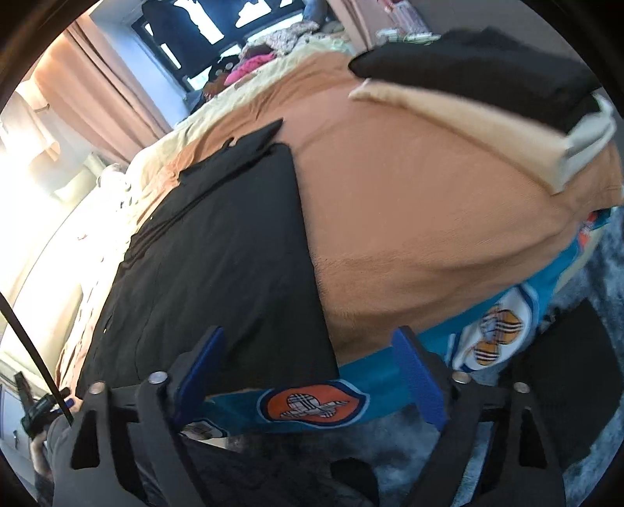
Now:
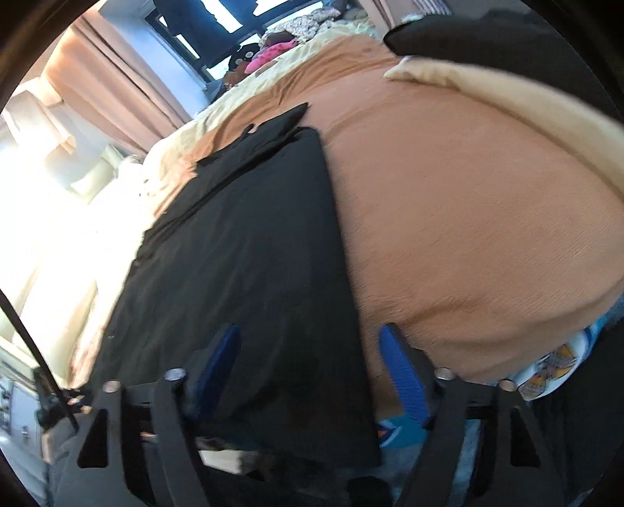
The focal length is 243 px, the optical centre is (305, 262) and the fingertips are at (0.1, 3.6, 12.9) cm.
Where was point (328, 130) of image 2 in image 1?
[299, 145]
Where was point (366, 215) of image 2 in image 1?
[328, 223]
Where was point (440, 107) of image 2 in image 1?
[391, 124]
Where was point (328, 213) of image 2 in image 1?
[297, 221]
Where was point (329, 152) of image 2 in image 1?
[299, 166]
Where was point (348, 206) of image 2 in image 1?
[314, 216]
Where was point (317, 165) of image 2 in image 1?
[288, 178]
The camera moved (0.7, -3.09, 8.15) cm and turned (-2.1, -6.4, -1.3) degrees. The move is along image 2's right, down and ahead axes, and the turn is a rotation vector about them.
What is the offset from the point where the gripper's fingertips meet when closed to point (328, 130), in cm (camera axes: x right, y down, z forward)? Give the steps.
In image 1: (299, 145)
Lens distortion: too large to triangulate
Estimated depth ≈ 25.4 cm
Right of the camera ≈ 2.7 cm
Down from the camera ≈ -15.4 cm
Offset = (right, down, depth) - fingertips = (2.7, -15.4, 25.4) - (0.1, 3.6, 12.9) = (2.6, -19.0, 12.5) cm
Is that point where the fingertips would close? no
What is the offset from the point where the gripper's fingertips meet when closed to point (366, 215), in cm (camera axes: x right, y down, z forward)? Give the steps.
In image 1: (328, 223)
Lens distortion: too large to triangulate
Estimated depth ≈ 16.9 cm
Right of the camera = (x - centre x) * depth / focal length = (366 - 305) * 16.9 / 243 = 4.2 cm
Down from the camera = (y - centre y) * depth / focal length = (215 - 262) * 16.9 / 243 = -3.3 cm
Offset = (right, down, depth) - fingertips = (4.2, -3.3, 16.9) - (0.1, 3.6, 12.9) = (4.1, -6.9, 4.0) cm
Is that point where the fingertips would close? no
